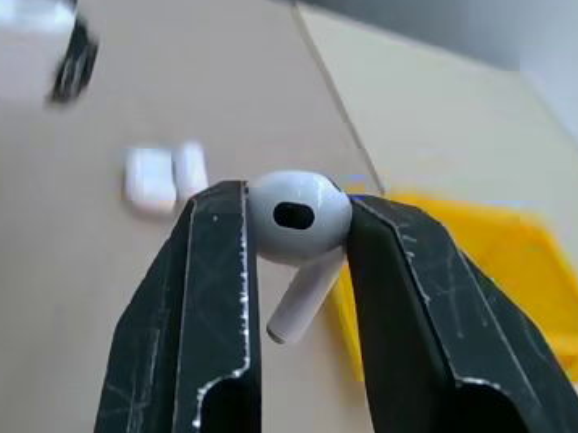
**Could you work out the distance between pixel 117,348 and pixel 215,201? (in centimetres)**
3 centimeters

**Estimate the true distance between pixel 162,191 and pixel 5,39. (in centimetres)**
26 centimeters

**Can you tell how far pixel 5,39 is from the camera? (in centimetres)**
13 centimeters

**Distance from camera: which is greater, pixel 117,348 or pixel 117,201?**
pixel 117,201

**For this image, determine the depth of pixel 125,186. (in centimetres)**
41 centimeters

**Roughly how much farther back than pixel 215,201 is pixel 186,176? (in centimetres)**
32 centimeters

